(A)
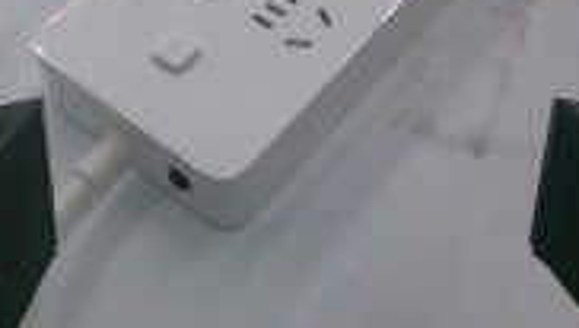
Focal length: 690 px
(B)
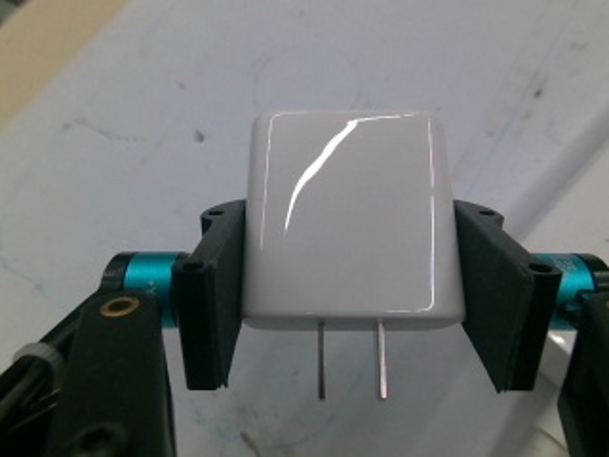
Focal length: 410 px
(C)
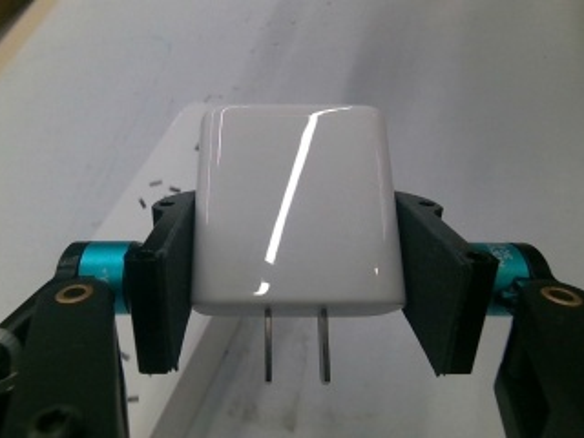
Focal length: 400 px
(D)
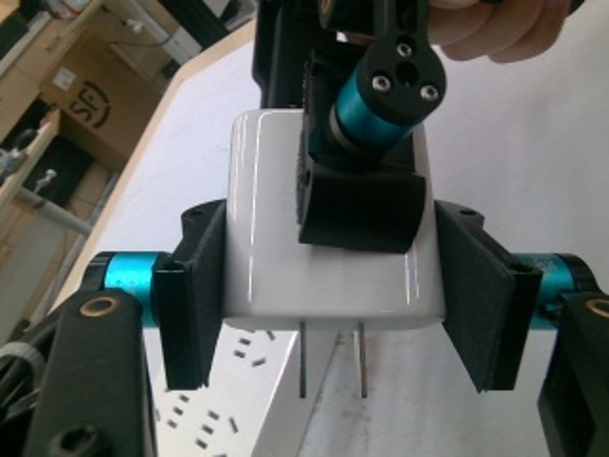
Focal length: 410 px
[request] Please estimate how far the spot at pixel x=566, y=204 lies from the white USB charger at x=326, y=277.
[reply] Approximately 13.7 centimeters
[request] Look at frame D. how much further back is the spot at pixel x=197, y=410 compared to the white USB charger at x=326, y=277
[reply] Approximately 9.9 centimeters
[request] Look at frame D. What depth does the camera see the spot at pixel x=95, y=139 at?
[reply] Approximately 222.8 centimeters
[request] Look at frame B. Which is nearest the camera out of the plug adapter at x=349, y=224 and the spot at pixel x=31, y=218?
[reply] The plug adapter at x=349, y=224
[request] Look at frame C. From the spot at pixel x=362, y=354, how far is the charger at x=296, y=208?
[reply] Approximately 10.4 centimeters
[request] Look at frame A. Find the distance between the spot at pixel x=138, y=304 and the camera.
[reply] Approximately 19.0 centimeters
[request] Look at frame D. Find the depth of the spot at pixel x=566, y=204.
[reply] Approximately 17.6 centimeters
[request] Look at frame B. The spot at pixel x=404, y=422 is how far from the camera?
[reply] Approximately 13.1 centimeters
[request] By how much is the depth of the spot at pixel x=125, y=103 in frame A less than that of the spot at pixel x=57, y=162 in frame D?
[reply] 194.9 centimeters
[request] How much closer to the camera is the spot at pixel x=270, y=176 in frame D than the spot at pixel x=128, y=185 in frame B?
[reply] 8.3 centimeters
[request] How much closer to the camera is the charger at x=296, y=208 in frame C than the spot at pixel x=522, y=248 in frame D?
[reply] 8.3 centimeters
